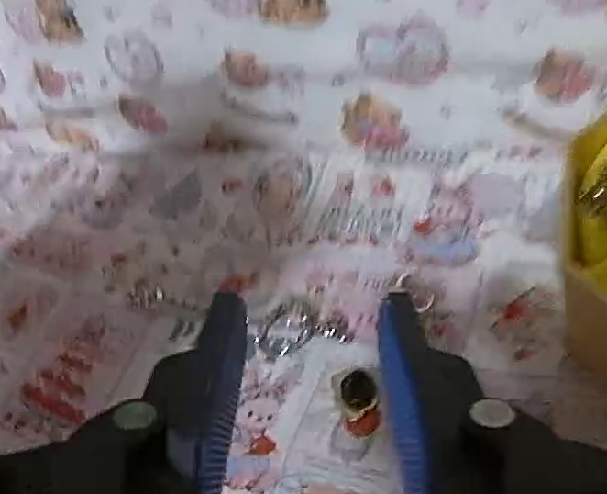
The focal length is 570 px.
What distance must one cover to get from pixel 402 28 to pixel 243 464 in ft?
0.522

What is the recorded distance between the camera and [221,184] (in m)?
0.265

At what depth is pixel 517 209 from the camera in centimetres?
19.8

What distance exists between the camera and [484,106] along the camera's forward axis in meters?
0.206

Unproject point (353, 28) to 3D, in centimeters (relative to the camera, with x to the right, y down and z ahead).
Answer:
(1.9, -8.1, 19.9)

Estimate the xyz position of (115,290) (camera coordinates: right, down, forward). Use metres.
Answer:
(-0.083, 0.021, 0.240)

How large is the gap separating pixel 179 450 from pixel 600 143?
0.502ft

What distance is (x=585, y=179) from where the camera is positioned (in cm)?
15.9

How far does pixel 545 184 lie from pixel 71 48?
235mm

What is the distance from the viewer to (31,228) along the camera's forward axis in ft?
0.958

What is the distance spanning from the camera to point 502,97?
0.200 meters

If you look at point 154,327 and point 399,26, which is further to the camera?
point 154,327

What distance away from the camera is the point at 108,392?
0.672ft

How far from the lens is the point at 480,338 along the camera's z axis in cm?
17.1

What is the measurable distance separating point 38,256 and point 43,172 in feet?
0.288

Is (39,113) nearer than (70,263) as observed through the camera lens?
No

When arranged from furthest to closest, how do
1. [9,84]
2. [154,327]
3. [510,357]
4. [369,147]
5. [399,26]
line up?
[9,84], [369,147], [154,327], [399,26], [510,357]
